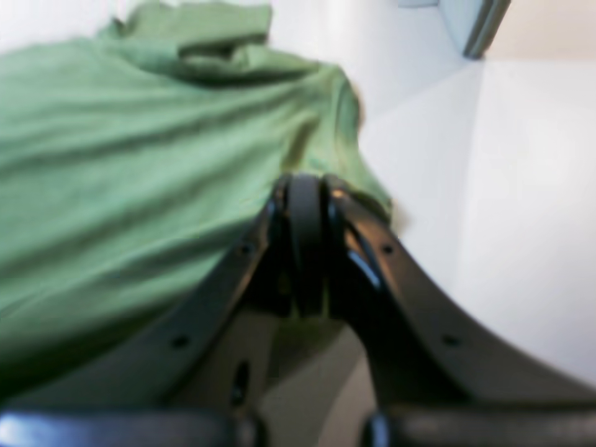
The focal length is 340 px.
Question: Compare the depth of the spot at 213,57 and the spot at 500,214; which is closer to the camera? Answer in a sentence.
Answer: The spot at 500,214 sits closer.

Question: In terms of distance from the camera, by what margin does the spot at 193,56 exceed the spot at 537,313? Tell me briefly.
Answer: Around 4.8 inches deeper.

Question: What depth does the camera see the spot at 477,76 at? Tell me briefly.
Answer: About 13.8 inches.

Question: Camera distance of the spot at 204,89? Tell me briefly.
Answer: Estimated at 13.9 inches.

